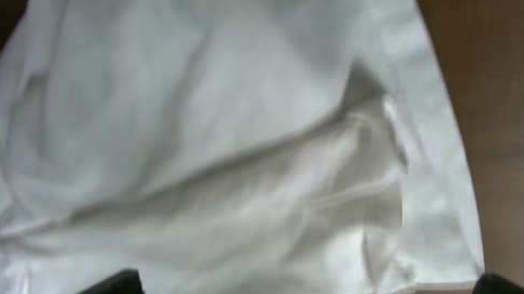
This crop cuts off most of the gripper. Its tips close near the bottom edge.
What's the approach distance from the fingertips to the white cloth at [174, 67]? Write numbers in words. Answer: fourteen centimetres
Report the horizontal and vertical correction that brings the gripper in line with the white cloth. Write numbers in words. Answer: eight centimetres to the left, three centimetres up
